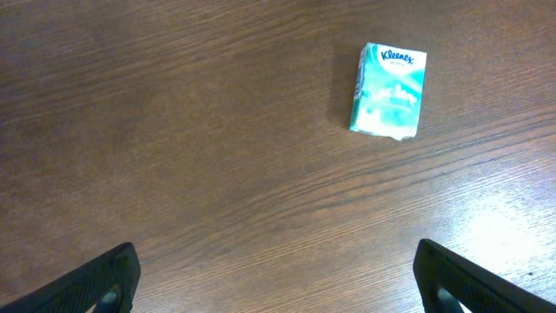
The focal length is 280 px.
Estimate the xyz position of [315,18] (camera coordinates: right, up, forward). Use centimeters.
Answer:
(3.5, 13.1, 26.6)

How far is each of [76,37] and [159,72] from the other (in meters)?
0.082

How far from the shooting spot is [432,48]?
0.270m

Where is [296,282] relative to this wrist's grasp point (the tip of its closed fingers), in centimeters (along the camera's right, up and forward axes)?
(1.8, -8.3, 16.7)

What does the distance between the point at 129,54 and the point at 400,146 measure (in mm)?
268

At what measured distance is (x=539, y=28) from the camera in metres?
0.274

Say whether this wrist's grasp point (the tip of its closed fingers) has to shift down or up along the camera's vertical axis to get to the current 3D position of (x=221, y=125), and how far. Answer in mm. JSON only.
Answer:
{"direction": "up", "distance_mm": 63}

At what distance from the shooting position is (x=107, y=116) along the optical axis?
10.13 inches

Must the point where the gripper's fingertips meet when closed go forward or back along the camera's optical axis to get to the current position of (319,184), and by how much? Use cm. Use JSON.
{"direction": "forward", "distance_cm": 16.9}

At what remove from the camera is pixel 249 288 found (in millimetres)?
261

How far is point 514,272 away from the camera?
271 millimetres

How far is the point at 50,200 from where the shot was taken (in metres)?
0.254

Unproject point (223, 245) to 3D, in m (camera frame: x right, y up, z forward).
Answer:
(-0.051, -0.082, 0.260)

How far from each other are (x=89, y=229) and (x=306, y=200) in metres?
0.201

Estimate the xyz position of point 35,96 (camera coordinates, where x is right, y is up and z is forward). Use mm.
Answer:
(-223, 55, 255)

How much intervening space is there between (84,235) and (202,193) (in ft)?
0.373

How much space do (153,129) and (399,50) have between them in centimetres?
22.9

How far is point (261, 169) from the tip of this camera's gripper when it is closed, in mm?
169

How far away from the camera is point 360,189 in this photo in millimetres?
266

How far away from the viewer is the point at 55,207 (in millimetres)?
254

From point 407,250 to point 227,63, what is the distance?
0.245 m

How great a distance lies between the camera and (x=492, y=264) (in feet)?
0.888
